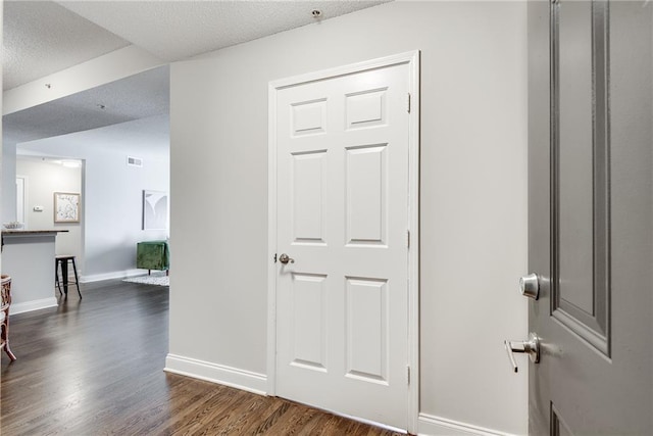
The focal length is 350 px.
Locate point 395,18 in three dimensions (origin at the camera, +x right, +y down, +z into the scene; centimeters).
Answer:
(39, -113, 198)

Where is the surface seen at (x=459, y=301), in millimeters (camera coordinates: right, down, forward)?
(699, 439, 1827)

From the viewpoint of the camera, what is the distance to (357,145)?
6.72 feet

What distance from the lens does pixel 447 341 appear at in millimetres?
1849

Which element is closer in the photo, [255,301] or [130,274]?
[255,301]

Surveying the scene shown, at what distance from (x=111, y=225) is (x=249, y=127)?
5.94m

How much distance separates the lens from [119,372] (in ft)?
8.87

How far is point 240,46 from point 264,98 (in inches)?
18.1

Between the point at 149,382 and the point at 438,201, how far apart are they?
2.38 metres

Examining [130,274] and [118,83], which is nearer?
[118,83]

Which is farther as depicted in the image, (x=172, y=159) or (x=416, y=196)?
(x=172, y=159)

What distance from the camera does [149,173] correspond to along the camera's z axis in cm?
775

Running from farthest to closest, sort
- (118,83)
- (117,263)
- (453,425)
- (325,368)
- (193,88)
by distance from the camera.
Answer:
(117,263)
(118,83)
(193,88)
(325,368)
(453,425)

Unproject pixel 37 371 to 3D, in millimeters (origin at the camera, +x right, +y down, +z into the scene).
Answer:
(-2254, 1193, 2713)

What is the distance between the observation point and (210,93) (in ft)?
8.50

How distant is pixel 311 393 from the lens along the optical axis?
2182 millimetres

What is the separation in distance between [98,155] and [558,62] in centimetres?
780

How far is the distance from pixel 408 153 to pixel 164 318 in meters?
3.68

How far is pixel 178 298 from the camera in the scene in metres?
2.73

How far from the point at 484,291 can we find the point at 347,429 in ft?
3.53

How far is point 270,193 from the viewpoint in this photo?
2.32 meters

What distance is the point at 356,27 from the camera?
209 centimetres

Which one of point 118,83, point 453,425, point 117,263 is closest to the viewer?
point 453,425
